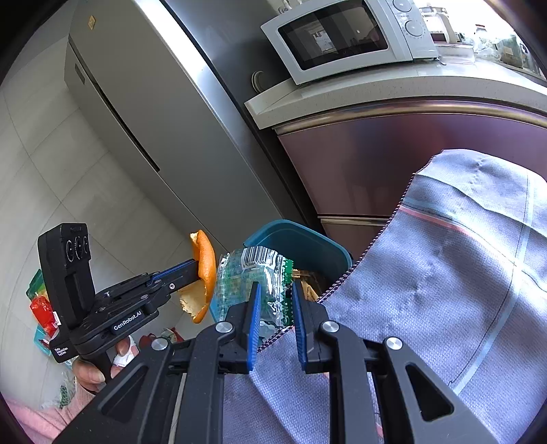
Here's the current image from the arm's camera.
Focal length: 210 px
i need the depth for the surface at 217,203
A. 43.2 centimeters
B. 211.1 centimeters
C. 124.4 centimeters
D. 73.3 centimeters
D
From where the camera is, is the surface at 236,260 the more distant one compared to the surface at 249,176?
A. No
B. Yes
A
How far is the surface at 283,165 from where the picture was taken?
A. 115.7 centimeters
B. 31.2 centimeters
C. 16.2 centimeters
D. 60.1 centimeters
D
